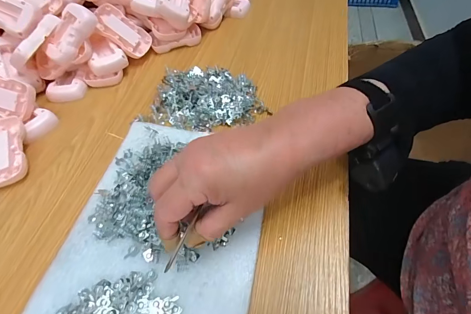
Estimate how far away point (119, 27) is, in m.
0.477
